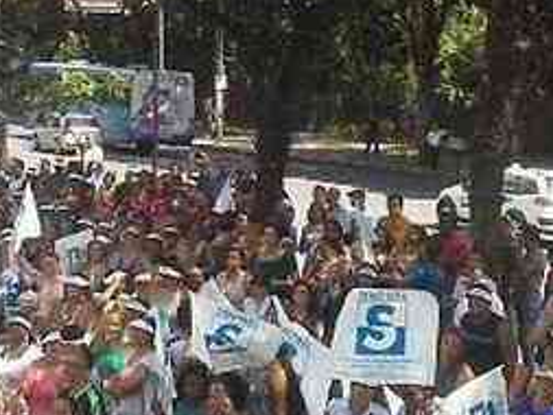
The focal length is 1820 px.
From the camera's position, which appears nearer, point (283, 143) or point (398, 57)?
point (283, 143)

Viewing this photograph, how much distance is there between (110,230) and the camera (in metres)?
17.4

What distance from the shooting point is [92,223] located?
749 inches

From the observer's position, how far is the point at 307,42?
20.7m

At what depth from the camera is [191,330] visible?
36.7 ft

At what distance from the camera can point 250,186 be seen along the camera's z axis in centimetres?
2265

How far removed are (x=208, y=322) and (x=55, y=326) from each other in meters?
1.56

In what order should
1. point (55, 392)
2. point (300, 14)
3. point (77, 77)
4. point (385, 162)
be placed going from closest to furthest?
point (55, 392)
point (300, 14)
point (77, 77)
point (385, 162)

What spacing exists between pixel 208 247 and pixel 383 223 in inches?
120

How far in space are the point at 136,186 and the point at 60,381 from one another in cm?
1156

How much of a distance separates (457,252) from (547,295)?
30.4 inches

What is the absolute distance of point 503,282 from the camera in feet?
50.7

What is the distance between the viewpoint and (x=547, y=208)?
31.5 m

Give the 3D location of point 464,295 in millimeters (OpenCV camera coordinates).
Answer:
(1287, 608, 12492)

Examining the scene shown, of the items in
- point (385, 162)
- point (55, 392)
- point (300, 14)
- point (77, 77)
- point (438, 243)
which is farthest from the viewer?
point (385, 162)

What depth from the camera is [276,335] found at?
1045 centimetres

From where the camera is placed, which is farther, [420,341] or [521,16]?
[521,16]

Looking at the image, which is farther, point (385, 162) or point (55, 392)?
point (385, 162)

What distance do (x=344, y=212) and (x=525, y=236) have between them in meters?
3.69

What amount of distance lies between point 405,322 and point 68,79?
112 feet

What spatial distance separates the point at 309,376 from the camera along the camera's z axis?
9.77m

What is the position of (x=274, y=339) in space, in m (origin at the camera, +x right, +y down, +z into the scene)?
(-0.01, 0.76, 10.46)

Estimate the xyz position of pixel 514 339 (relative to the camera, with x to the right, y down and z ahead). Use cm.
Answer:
(157, 87, 1203)
